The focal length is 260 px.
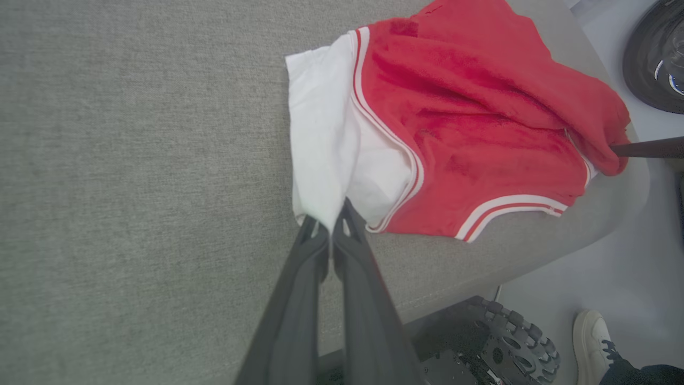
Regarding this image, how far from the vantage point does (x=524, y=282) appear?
0.774 m

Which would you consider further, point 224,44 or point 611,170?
point 611,170

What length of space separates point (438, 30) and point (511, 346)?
530mm

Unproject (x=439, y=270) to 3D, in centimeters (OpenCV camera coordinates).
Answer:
(8.2, 7.3, 21.9)

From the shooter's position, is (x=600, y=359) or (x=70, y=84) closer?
(x=70, y=84)

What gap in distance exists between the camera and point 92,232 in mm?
126

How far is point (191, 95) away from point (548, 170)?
1.028ft

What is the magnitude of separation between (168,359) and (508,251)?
286 mm

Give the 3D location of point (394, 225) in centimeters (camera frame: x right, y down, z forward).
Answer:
(3.9, 3.1, 19.2)

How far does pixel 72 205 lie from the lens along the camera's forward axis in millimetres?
124

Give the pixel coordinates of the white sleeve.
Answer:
(326, 139)

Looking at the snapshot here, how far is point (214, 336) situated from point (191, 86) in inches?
5.79

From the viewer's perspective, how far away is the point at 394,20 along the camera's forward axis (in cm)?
20.5

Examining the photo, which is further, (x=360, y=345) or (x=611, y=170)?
(x=611, y=170)

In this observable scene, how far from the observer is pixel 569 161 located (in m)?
0.269

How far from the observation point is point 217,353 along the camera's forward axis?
0.143m

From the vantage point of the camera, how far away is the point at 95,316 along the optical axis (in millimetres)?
122

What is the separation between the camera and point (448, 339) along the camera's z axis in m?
0.456
